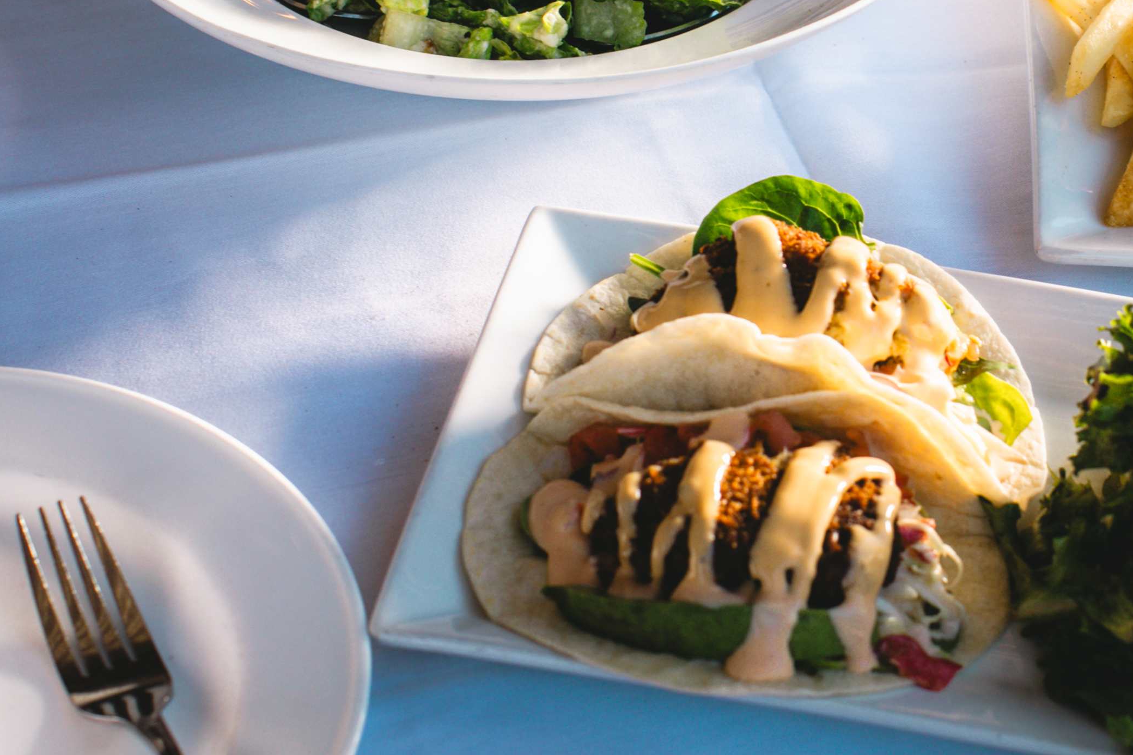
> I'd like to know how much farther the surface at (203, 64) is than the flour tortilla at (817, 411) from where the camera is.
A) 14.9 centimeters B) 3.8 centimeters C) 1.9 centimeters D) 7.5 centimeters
A
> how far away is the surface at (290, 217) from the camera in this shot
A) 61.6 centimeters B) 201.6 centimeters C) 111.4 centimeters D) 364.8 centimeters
A
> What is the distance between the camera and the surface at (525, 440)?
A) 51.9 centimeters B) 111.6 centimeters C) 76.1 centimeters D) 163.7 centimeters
A
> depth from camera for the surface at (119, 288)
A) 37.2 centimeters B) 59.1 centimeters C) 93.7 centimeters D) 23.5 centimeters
B
